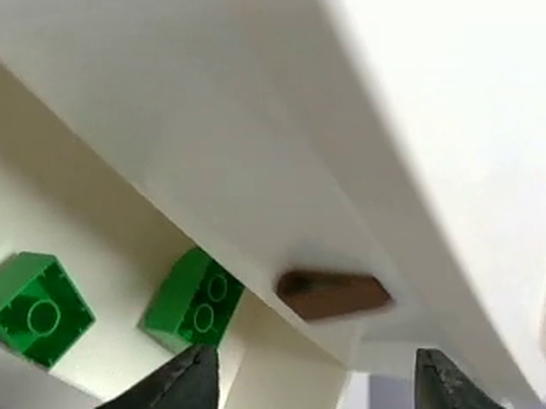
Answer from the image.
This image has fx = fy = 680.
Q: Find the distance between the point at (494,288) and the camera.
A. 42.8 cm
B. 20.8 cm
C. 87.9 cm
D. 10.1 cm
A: B.
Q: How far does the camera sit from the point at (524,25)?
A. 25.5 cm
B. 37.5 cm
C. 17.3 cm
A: A.
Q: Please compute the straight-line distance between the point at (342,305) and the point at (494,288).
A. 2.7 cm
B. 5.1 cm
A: B.
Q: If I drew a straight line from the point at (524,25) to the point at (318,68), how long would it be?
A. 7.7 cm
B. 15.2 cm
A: B.
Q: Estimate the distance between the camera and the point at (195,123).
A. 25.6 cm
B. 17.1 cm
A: B.
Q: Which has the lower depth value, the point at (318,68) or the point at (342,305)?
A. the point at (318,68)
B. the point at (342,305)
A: A.
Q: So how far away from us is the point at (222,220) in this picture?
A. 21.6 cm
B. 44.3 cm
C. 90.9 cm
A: A.
